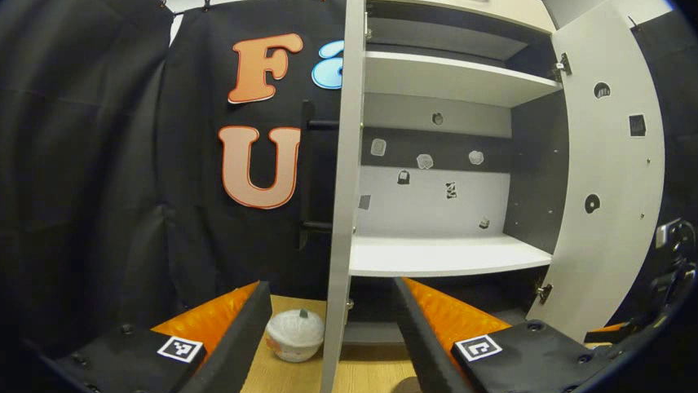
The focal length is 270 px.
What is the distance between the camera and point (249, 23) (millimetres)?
Roughly 791 millimetres
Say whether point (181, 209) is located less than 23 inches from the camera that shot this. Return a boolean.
False
